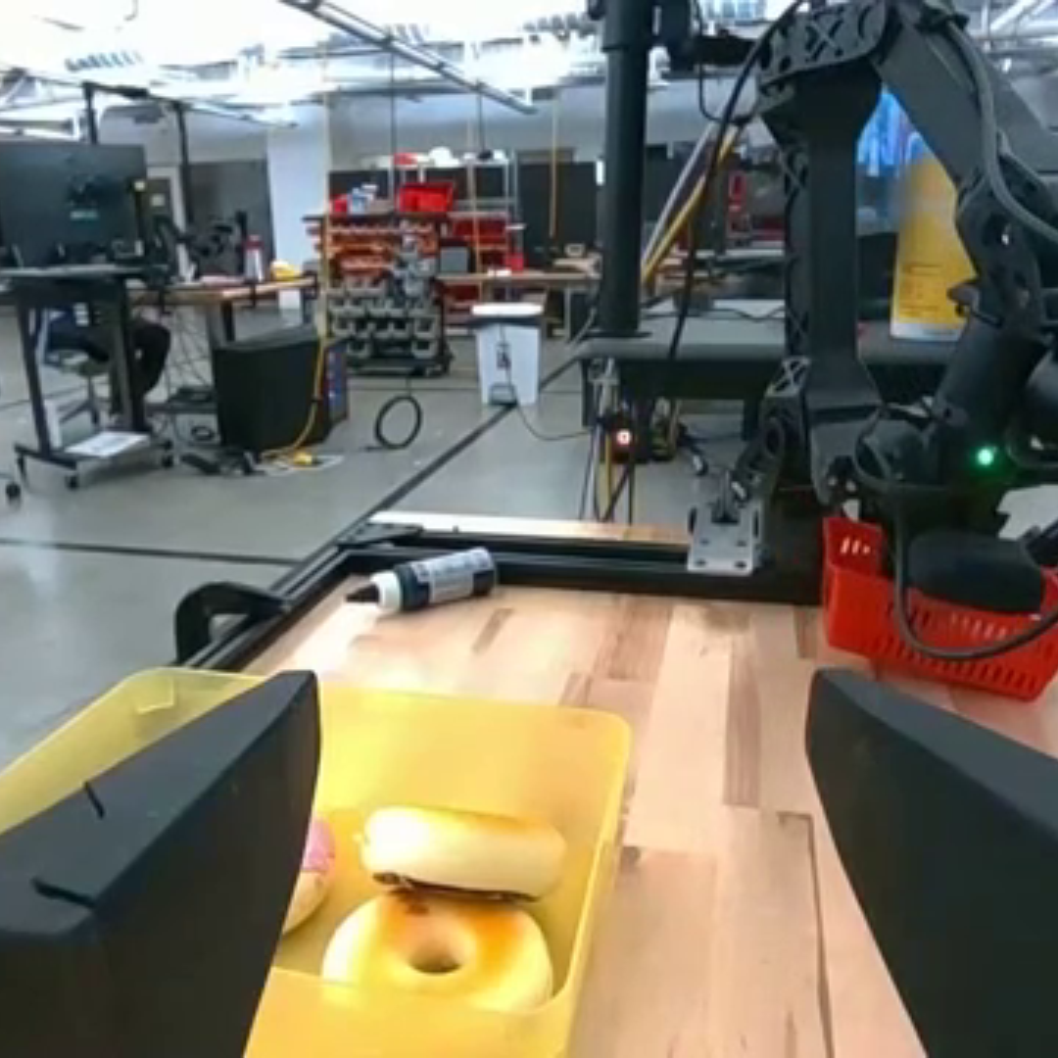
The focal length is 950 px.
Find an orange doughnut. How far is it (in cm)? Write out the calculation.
Position in the image: (439, 944)
Opposite edges: (332, 935), (551, 963)
Size in pixels = sqrt((551 - 332)^2 + (963 - 935)^2) = 221 px
Actual size ≈ 8.1 cm
Depth = focal length * actual size / size in pixels = 950 * 8.1 / 221 = 34.8 cm
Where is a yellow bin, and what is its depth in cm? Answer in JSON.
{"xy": [524, 762], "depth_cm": 44.9}
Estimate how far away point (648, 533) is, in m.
0.84
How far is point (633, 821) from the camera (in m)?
0.47
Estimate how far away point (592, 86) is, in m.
5.23
